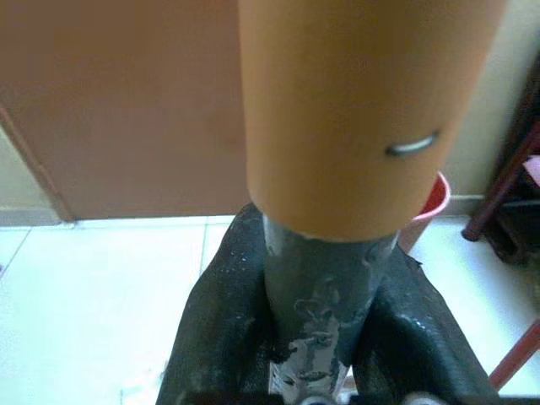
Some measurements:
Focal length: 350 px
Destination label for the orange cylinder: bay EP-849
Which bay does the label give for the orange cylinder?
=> The label gives bay EP-849.
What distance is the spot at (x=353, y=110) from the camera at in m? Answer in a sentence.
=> The spot at (x=353, y=110) has a depth from the camera of 0.05 m.
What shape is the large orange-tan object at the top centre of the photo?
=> It is a cylinder with a rounded lower edge.
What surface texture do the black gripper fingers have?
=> Slightly shiny and uneven
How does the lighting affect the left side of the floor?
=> The left side of the floor looks very bright and washed out.
